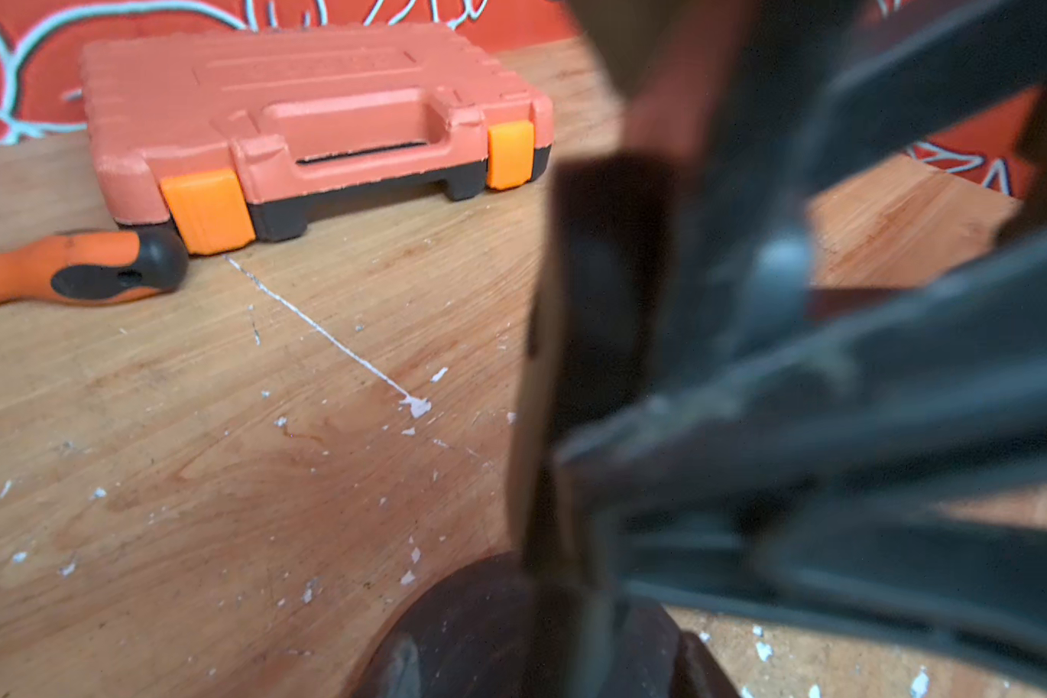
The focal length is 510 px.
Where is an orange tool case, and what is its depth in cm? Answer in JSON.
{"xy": [241, 125], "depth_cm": 28.3}
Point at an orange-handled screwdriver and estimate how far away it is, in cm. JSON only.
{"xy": [88, 269], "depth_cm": 24.1}
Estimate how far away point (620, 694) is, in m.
0.146
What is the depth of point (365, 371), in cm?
24.8
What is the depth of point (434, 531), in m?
0.196
